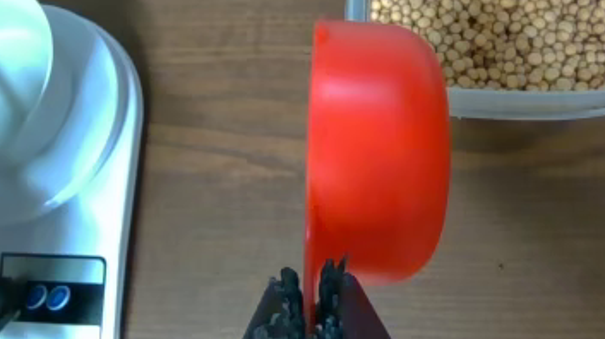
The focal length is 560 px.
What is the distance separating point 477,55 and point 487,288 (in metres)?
0.13

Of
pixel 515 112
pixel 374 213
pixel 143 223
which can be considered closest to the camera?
pixel 374 213

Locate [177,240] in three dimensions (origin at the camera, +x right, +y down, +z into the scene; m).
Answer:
(-0.077, 0.043, 0.346)

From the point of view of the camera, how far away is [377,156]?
3.78 inches

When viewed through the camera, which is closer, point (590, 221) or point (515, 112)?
point (515, 112)

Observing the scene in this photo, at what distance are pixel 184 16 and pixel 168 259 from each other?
167mm

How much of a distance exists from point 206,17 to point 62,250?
178mm

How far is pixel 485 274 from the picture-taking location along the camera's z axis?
0.32 m

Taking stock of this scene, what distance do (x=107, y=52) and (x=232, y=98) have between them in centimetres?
8.3

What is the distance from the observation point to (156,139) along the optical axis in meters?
0.36

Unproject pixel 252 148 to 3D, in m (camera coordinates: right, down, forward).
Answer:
(-0.032, -0.014, 0.354)

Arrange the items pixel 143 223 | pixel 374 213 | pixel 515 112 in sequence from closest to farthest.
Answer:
1. pixel 374 213
2. pixel 515 112
3. pixel 143 223

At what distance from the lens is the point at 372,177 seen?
0.10 m

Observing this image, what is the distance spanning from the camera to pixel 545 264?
0.32m

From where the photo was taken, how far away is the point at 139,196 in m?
0.35

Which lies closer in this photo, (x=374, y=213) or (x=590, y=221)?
(x=374, y=213)

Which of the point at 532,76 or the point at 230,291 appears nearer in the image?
the point at 532,76

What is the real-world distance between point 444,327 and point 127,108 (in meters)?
0.23

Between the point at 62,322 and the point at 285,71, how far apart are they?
0.20 metres

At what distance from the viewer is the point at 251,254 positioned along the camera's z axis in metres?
0.34

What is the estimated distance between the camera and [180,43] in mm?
377

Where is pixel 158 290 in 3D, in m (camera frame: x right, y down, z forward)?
(-0.087, 0.072, 0.340)

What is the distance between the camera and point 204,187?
0.35m
